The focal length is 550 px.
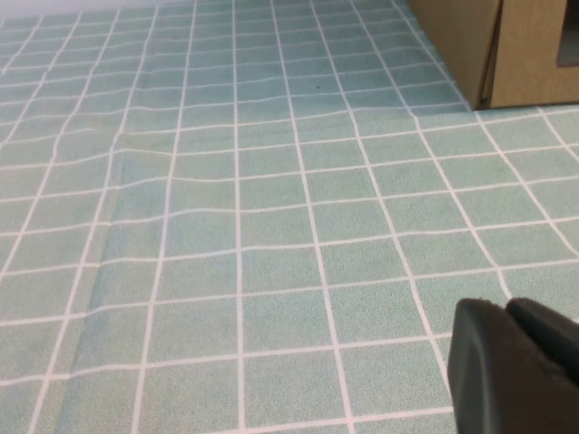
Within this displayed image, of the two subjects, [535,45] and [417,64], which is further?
[417,64]

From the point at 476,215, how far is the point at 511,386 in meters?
0.28

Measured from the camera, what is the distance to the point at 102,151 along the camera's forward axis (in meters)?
0.42

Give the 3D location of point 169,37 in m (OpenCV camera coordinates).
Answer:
(-0.123, -0.202, 0.596)

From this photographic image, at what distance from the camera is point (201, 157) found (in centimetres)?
41.0

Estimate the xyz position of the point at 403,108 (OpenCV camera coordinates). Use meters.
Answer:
(0.099, -0.096, 0.452)

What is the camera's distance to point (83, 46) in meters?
0.59

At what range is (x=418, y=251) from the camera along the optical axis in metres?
0.32

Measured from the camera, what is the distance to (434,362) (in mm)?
263

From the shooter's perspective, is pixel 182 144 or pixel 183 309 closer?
pixel 183 309

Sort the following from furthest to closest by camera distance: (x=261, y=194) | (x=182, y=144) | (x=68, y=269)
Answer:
(x=182, y=144) → (x=261, y=194) → (x=68, y=269)

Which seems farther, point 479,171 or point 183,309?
point 479,171

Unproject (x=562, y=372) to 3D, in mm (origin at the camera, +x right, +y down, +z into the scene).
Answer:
(43, 23, 86)

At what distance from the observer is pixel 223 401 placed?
0.827 feet

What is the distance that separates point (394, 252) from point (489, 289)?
0.06 metres

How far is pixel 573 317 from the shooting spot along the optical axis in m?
0.28

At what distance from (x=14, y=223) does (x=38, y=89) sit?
0.20 metres

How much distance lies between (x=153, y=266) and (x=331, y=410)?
13.8cm

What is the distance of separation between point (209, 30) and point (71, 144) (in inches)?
9.54

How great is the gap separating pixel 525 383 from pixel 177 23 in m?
0.62

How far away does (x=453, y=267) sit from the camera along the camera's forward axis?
1.017 feet

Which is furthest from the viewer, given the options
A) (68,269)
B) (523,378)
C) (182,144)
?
(182,144)

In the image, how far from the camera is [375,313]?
287 mm
